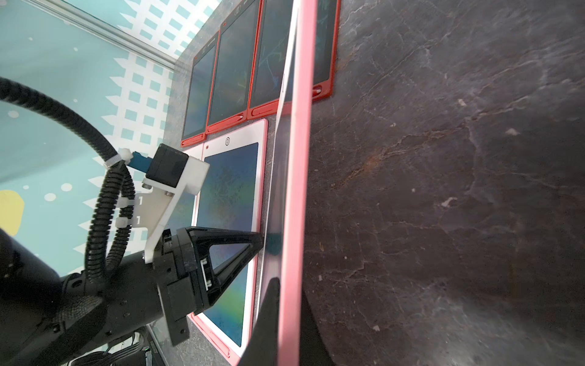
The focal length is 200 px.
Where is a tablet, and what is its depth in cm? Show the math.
Location: (204, 61)
Endpoints: (192, 144), (206, 43)
Apparent size = sqrt((206 - 192)^2 + (144 - 43)^2) = 102 px
Actual size ≈ 22.6 cm
Depth = focal length * actual size / apparent size = 200 * 22.6 / 102 = 44.3 cm
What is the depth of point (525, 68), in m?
0.112
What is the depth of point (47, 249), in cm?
53.5
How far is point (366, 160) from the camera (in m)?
0.168
